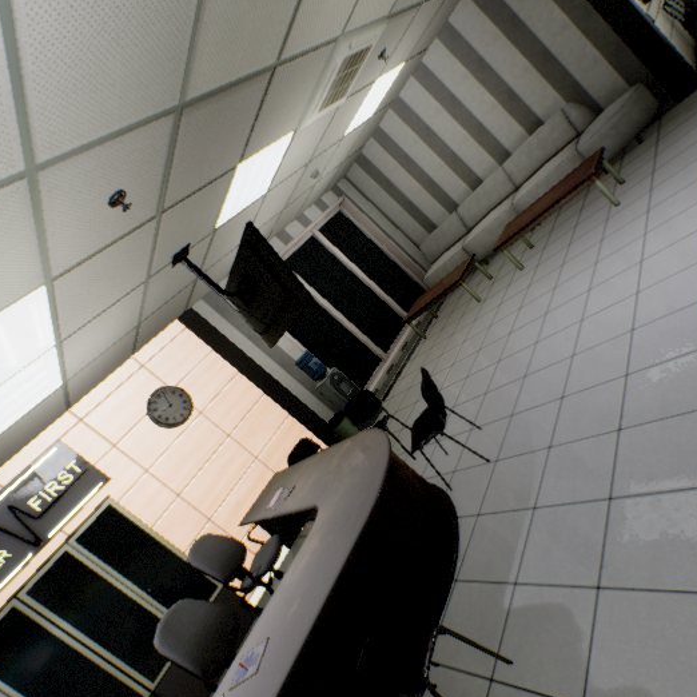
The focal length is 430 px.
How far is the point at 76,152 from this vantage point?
220 centimetres

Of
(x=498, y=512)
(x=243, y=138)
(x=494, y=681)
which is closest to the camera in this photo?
(x=494, y=681)

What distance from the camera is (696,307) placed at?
2.86 m

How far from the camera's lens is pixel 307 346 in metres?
7.43

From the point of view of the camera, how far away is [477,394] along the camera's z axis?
454 cm

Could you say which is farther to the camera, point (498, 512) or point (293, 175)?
point (293, 175)

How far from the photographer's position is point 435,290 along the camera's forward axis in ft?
24.7

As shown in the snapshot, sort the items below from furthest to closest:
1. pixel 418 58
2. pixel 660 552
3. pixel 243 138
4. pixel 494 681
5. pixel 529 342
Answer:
pixel 418 58
pixel 529 342
pixel 243 138
pixel 494 681
pixel 660 552

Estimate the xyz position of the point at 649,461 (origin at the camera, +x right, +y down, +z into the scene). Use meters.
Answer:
(1.62, 0.61, 2.29)

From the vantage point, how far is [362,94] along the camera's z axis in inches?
227

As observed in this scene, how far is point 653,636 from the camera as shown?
5.55ft

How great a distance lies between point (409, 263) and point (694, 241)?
6.20m

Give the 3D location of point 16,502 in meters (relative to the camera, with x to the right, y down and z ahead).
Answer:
(-3.57, 1.66, 4.54)

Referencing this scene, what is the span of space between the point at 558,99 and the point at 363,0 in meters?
4.42

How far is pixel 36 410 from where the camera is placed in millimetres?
4272

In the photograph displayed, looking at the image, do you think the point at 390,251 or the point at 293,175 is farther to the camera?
the point at 390,251

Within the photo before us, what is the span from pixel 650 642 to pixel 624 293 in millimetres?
2840

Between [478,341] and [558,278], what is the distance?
1.21 meters

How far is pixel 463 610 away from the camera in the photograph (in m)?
2.56

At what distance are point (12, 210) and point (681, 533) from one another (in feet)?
11.4

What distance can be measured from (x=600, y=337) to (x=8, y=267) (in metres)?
4.11

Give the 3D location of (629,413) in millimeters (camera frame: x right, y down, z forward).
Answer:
(1746, 405, 2653)

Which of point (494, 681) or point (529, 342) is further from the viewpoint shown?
point (529, 342)
